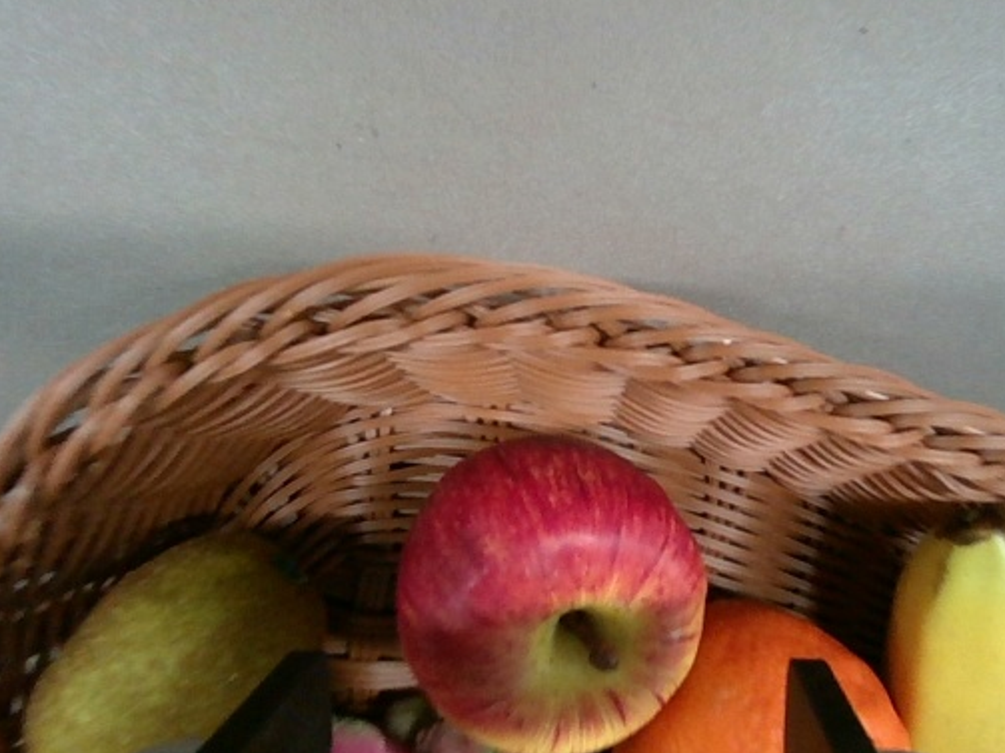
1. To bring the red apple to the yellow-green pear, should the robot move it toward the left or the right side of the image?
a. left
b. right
a
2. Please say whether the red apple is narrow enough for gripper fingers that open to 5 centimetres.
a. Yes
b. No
b
